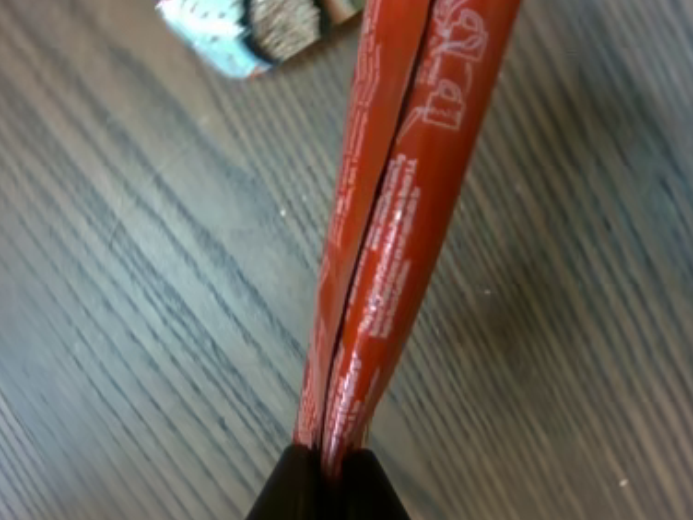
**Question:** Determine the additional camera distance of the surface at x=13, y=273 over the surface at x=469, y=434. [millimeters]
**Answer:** 30 mm.

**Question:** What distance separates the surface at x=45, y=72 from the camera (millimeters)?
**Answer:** 171 mm.

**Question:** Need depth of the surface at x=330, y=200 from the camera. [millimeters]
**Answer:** 156 mm.

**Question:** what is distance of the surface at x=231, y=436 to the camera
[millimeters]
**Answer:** 180 mm.

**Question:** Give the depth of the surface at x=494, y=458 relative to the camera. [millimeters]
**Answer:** 159 mm.

